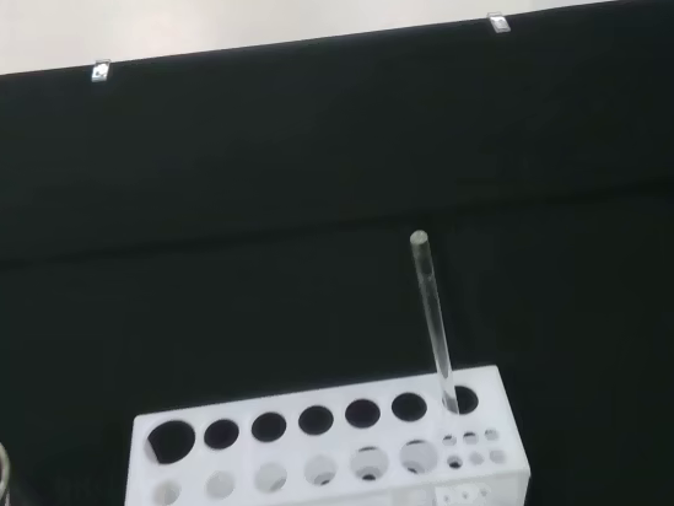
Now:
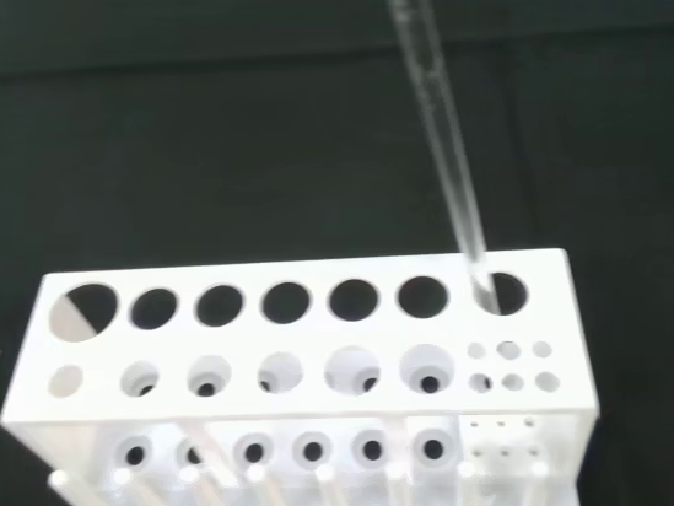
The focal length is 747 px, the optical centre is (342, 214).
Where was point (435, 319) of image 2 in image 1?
[419, 422]
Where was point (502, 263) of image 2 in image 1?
[459, 379]
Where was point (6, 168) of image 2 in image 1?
[45, 335]
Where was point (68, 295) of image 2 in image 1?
[154, 430]
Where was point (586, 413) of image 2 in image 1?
[523, 474]
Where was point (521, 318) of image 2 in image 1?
[475, 415]
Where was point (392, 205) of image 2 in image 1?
[362, 340]
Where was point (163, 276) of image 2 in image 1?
[224, 410]
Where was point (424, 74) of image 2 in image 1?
[425, 277]
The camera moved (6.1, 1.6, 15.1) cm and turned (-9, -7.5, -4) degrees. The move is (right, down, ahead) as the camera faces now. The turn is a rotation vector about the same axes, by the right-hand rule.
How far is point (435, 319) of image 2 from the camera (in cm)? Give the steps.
Same point in image 1: (419, 422)
Lens distortion: small
Without the rotation = (419, 422) rotated by (9, 7.5, 4) degrees = (505, 311)
Parallax in x = 505 - 435 = 70 px
Pixels from centre = 505 - 342 = 163 px
Depth = (focal length · move right - pixels from centre · move ahead) / parallax = (747 · 6.1 - 163 · 15.1) / 70 = (4556.7 - 2461.3) / 70 = 2095.4 / 70 = 29.9 cm
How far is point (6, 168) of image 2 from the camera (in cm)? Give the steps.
Same point in image 1: (45, 335)
Lens distortion: small
Without the rotation = (45, 335) rotated by (9, 7.5, 4) degrees = (153, 197)
Parallax in x = 153 - 6 = 147 px
Pixels from centre = 153 - 342 = -189 px
Depth = (focal length · move right - pixels from centre · move ahead) / parallax = (747 · 6.1 - (-189) · 15.1) / 147 = (4556.7 - (-2853.9)) / 147 = 7410.6 / 147 = 50.4 cm
